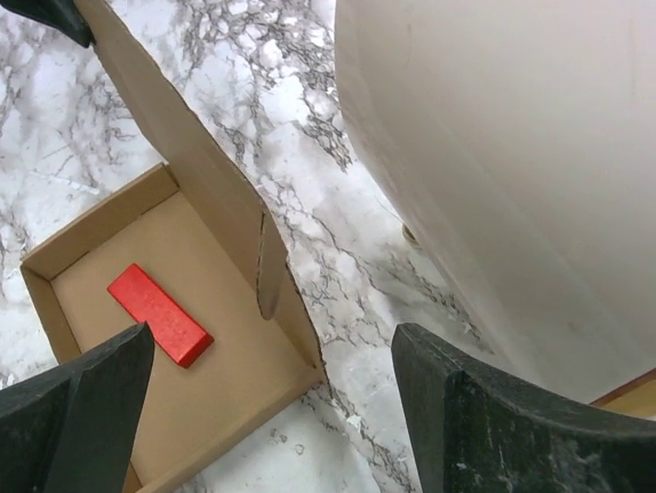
- What is the lateral distance, with direction, from the gripper tips to the box at (192, 222)?
(1) 7.0 cm to the right
(2) 7.0 cm to the left
- (2) 7.0 cm to the left
- How far must I push the gripper forward so the fingertips line up with the red block?
(1) 4.1 cm
(2) 8.2 cm
- (2) 8.2 cm
- What's the lateral misalignment of the red block relative to the jaws?
(1) 6.8 cm to the left
(2) 6.8 cm to the right
- (1) 6.8 cm to the left
